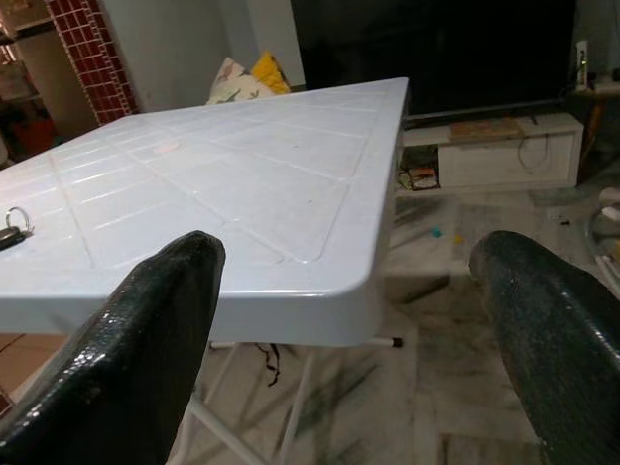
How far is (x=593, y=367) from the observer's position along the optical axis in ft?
0.20

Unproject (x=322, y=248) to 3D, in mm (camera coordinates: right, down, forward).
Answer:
(9, 11, 280)

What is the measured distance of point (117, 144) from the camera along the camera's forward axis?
2.583 feet

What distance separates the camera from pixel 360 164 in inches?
16.36

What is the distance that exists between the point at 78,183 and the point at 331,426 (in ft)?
2.42

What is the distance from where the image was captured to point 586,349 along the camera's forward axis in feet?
0.20

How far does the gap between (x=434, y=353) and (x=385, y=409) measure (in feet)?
0.69

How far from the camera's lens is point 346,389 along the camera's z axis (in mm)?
1020

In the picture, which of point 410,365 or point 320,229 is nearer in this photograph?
point 320,229

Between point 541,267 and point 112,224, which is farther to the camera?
point 112,224

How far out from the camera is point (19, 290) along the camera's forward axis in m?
0.32

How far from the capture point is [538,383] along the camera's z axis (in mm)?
74

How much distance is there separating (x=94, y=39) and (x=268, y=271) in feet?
4.97

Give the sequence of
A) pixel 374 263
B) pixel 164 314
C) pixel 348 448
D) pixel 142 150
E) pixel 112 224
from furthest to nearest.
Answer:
1. pixel 348 448
2. pixel 142 150
3. pixel 112 224
4. pixel 374 263
5. pixel 164 314

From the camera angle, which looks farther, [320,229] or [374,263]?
[320,229]

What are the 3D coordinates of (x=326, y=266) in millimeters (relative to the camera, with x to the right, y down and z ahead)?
(11, 21, 259)

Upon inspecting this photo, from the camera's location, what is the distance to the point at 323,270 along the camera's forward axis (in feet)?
0.84

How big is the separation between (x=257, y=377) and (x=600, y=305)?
114.2 centimetres

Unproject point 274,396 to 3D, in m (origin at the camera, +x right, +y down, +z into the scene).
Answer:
(-0.092, 0.422, 1.046)

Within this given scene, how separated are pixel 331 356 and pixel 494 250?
1.09m

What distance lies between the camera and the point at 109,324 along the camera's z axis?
0.202 feet

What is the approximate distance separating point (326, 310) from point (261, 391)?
92.5cm

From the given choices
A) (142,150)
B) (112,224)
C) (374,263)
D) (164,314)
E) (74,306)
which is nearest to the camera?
(164,314)
